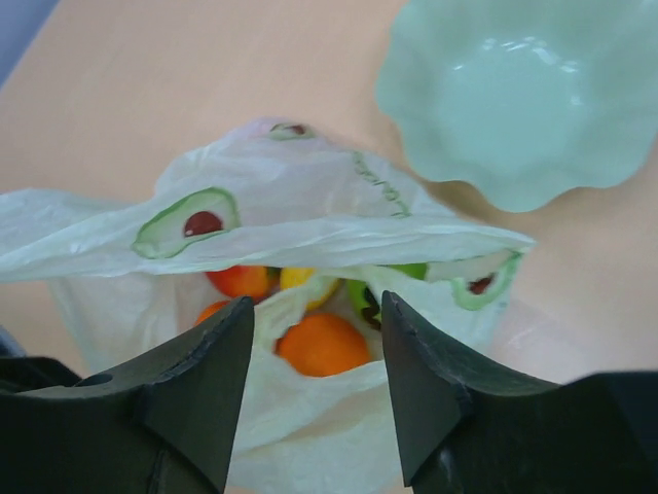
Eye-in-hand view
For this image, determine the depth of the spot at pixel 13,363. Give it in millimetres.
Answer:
Depth: 186mm.
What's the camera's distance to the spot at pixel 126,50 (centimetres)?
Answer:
Around 51.5cm.
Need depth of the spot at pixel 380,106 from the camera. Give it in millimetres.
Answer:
About 342mm.
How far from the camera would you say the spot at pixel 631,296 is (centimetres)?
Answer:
32.5cm.
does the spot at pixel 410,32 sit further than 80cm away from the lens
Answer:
No
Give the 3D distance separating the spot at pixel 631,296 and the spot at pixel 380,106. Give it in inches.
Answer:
I get 10.1in.
